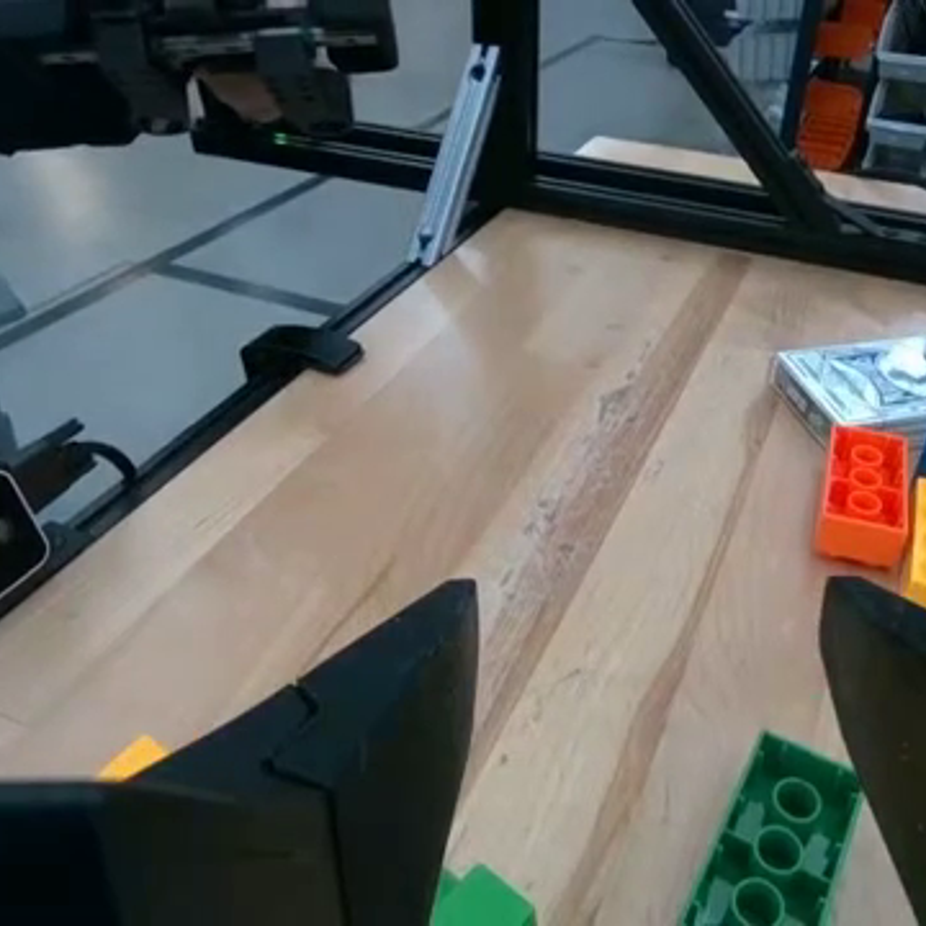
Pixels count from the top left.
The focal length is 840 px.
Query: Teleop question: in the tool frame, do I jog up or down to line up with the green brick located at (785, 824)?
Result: down
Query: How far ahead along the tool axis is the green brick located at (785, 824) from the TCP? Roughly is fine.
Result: 8 cm
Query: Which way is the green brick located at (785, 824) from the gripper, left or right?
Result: right
